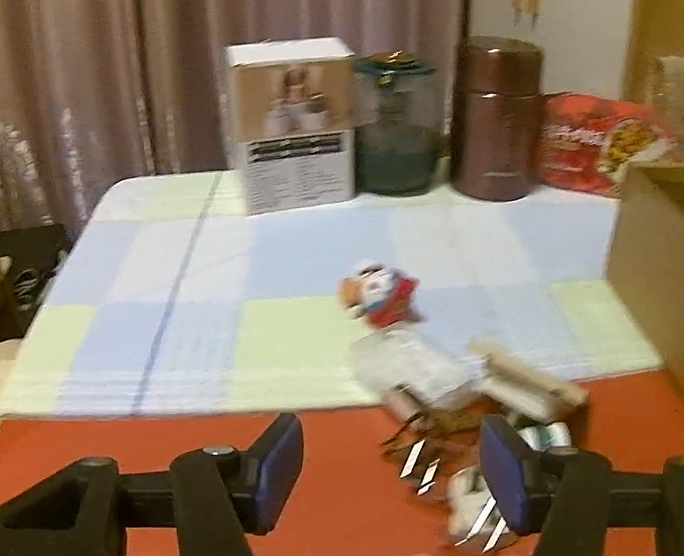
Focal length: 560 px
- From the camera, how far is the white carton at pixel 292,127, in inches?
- Close to 24.5 inches.
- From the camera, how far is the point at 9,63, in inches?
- Close to 53.3 inches.
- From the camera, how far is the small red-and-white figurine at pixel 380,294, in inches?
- Close to 18.5 inches.
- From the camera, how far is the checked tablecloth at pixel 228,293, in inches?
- Close to 21.2 inches.
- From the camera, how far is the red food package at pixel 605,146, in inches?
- Close to 26.6 inches.
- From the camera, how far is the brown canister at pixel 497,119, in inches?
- Close to 25.2 inches.
